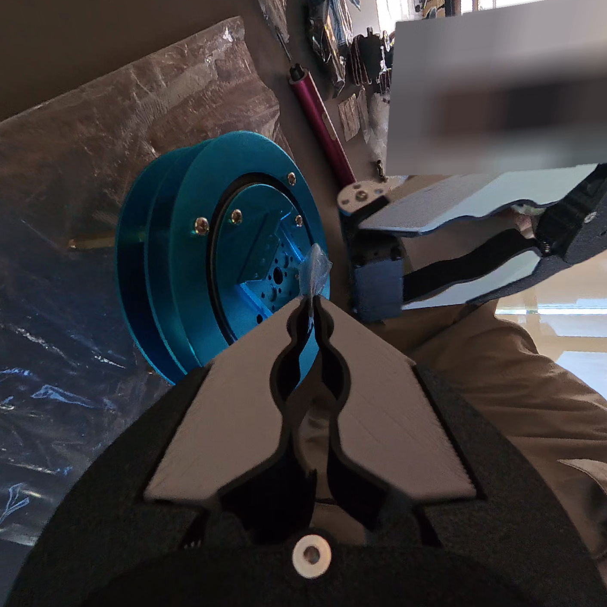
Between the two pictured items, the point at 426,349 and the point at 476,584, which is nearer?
the point at 476,584

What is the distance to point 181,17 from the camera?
219 millimetres

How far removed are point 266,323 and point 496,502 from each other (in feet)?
0.256

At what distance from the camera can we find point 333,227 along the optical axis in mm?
411

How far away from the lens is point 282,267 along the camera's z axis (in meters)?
0.168

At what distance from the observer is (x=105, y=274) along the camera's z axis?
0.171 m

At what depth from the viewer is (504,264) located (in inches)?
6.69

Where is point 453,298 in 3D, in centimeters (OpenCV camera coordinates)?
(7.7, -0.2, 17.5)

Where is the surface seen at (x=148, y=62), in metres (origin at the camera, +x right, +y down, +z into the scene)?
(-0.081, -0.124, 0.198)

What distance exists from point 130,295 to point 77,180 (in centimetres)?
7.1

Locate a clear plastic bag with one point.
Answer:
(14,276)

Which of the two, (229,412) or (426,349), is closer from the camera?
(229,412)

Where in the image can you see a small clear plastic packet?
[313,271]

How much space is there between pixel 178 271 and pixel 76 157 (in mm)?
92

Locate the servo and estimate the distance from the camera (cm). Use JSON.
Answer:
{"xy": [377, 289], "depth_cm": 14.1}

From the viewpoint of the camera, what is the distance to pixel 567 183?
0.141 metres

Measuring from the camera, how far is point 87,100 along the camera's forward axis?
168mm

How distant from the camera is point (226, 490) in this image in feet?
0.203

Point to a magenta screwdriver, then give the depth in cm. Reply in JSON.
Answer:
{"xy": [320, 120], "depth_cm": 34.7}

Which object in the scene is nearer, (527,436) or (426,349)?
(527,436)

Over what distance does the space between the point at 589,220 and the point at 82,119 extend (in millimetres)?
235
